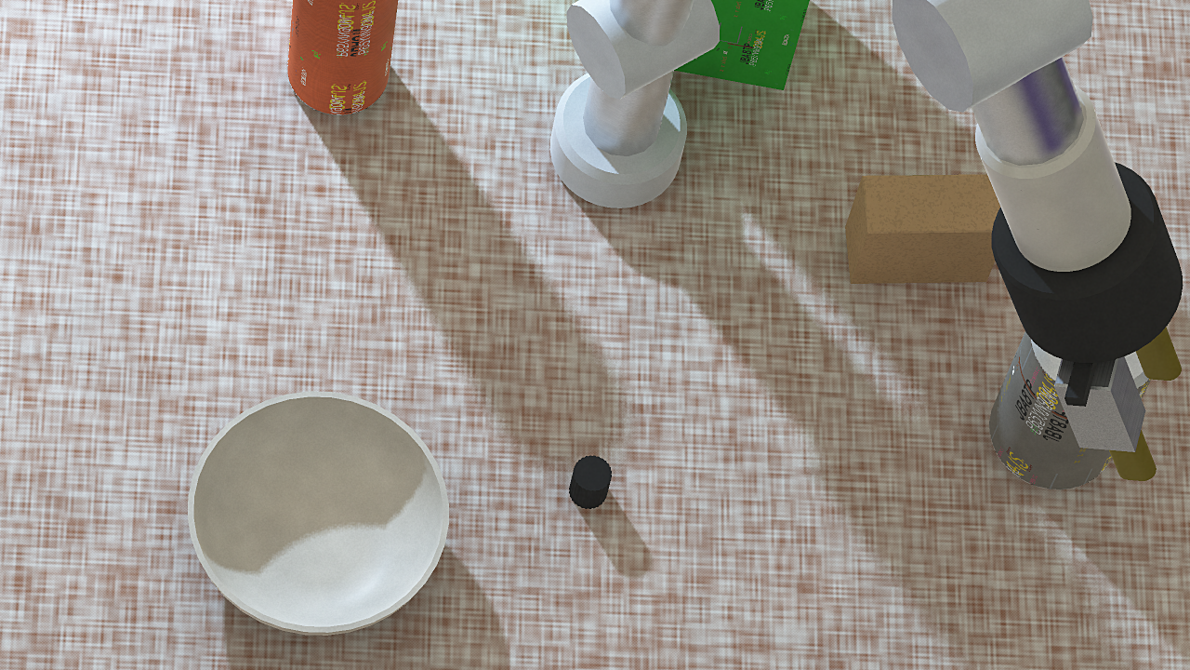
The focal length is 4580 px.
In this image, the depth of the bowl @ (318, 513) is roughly 7.5 feet.
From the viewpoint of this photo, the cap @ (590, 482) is 7.5 feet away.
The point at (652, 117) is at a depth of 7.6 feet.
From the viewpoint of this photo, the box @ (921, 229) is 7.6 feet away.
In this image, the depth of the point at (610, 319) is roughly 7.7 feet.
